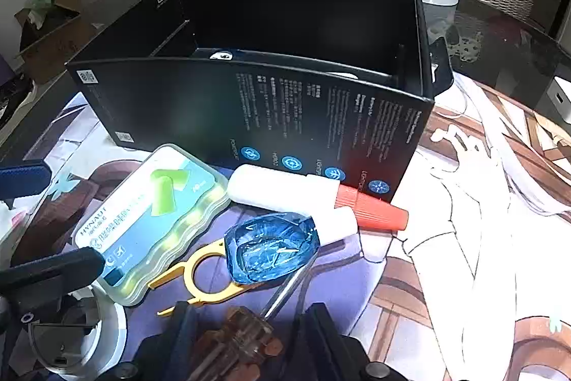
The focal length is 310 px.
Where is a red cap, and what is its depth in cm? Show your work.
Pixel: (376, 215)
Endpoints: (362, 229), (375, 198)
Apparent size = √((375 − 362)² + (229 − 198)²) = 34 px
Physical size ≈ 1.5 cm
Distance from the camera = focal length × physical size ÷ apparent size = 310 × 1.5 ÷ 34 = 13.7 cm
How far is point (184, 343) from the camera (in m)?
0.097
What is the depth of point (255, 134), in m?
0.136
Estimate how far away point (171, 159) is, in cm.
15.6
